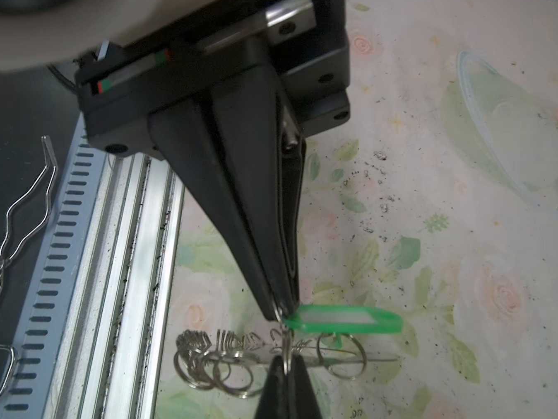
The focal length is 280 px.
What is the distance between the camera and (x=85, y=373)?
25.6cm

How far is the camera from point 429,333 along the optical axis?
295 millimetres

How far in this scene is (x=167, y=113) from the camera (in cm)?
9.5

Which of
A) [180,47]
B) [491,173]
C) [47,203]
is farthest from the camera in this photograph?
[491,173]

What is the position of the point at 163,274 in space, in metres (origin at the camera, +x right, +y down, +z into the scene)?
(-0.118, 0.063, 0.291)

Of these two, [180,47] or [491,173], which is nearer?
[180,47]

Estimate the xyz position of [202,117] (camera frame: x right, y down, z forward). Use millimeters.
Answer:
(-25, -29, 94)

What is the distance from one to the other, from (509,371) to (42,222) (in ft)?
1.672

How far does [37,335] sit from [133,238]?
0.364 feet

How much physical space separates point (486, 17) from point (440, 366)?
0.559 metres

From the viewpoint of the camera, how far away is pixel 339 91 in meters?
0.125

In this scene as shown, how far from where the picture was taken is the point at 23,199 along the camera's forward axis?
0.300 meters

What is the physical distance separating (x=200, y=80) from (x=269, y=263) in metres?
0.061

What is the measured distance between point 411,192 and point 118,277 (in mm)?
349

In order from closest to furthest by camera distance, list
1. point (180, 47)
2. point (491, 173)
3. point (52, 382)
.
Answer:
point (180, 47)
point (52, 382)
point (491, 173)

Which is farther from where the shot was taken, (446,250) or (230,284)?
(446,250)

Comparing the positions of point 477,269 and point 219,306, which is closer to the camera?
point 219,306

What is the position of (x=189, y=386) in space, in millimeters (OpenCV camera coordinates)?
(-82, 152, 259)

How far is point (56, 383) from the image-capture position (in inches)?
9.87

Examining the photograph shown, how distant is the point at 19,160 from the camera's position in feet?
1.032

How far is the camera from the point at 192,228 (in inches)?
12.15

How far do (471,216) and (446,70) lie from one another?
23.2 centimetres

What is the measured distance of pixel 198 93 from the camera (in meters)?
0.092
